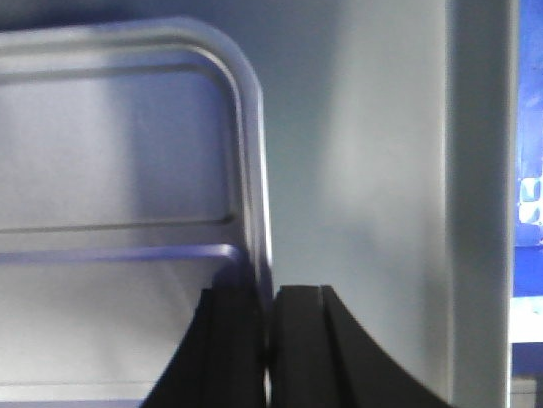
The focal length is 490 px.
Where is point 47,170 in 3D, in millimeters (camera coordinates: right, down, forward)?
(-56, -8, 122)

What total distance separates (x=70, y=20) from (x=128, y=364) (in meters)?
0.096

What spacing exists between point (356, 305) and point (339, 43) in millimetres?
83

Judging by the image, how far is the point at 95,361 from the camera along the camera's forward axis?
137mm

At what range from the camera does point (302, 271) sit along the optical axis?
159 millimetres

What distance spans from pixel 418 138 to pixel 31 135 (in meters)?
0.107

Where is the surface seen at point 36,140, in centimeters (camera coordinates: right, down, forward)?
(-5.7, -1.6, 12.0)

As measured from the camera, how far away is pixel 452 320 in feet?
0.552

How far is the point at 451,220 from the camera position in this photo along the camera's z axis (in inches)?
6.19

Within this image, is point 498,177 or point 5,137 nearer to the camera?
point 5,137

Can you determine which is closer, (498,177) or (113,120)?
(113,120)

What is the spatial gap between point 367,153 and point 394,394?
9.0 cm

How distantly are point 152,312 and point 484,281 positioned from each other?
0.336 ft

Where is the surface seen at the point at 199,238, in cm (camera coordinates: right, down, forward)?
(-1.8, 0.9, 12.2)

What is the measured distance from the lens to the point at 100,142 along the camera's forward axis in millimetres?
120

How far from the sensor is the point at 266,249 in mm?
117

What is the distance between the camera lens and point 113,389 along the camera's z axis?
0.138 meters

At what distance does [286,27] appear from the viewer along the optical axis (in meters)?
0.140

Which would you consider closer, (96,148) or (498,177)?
(96,148)

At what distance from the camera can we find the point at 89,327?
13.3 centimetres

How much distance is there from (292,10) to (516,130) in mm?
73
